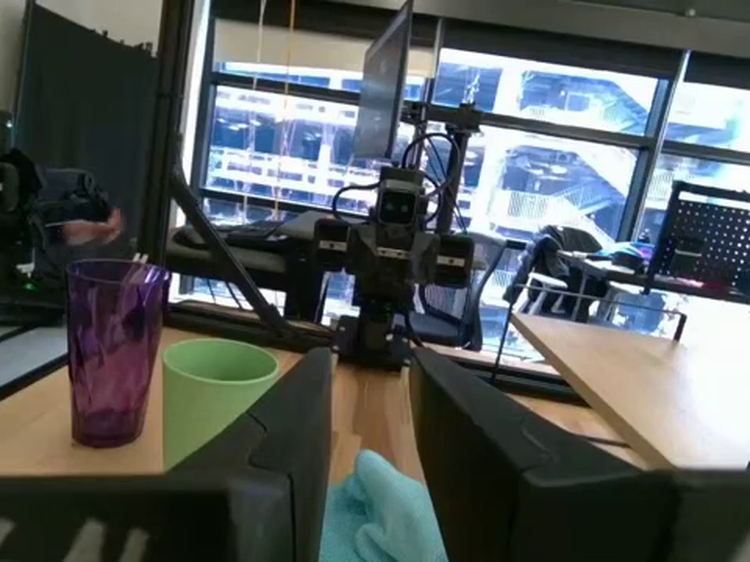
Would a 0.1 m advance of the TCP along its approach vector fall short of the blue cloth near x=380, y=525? yep
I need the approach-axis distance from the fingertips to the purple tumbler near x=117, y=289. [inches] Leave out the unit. 11.6
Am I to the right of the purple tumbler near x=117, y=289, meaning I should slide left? yep
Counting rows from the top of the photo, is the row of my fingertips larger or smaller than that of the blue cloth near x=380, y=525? smaller
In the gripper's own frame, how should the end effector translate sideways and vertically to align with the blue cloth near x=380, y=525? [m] right 0.025; down 0.237
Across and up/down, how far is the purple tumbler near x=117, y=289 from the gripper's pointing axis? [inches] left 7.4; down 3.9
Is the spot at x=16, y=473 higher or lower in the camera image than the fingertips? lower
